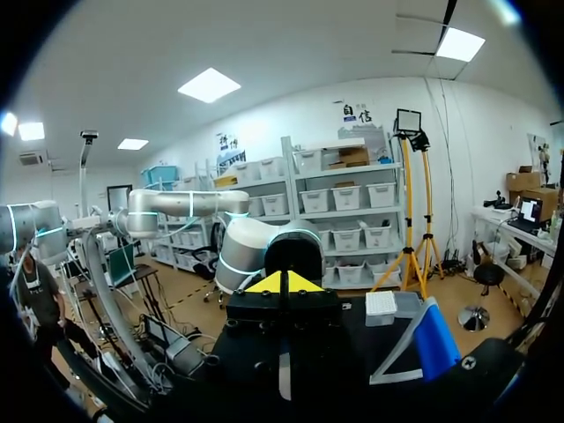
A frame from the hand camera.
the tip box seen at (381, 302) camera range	0.5 m
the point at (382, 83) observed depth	1.8 m
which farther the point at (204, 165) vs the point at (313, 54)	the point at (204, 165)
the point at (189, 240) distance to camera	2.7 m
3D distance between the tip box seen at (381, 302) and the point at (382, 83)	2.6 m
